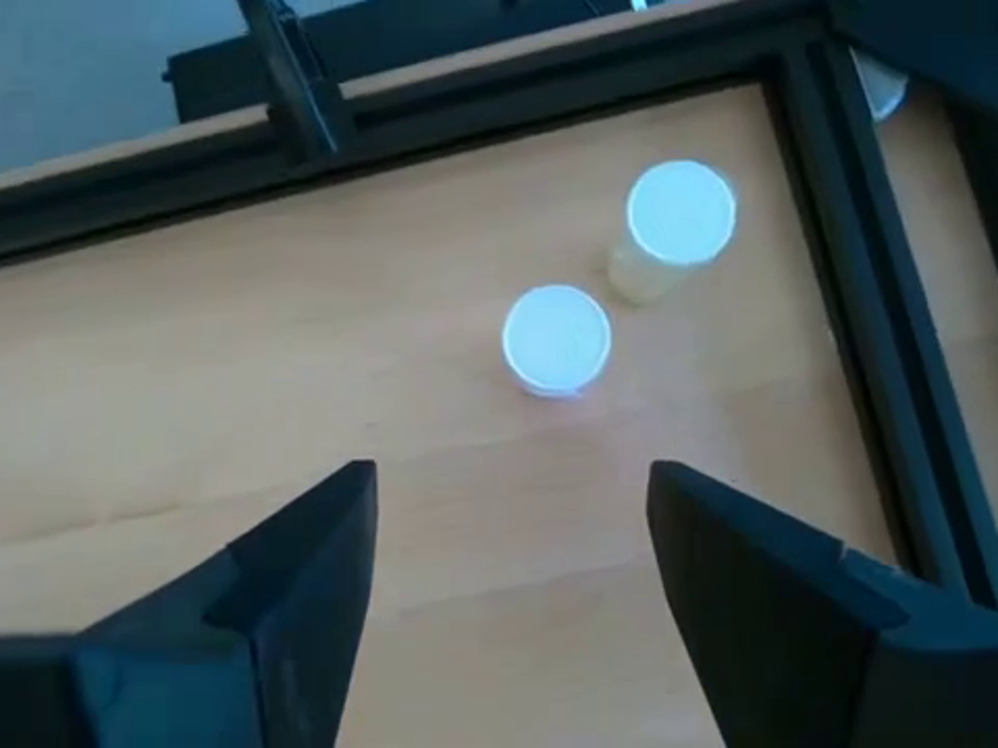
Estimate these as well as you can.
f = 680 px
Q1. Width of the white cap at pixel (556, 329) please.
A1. 2.7cm

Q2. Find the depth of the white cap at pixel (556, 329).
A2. 16.7cm

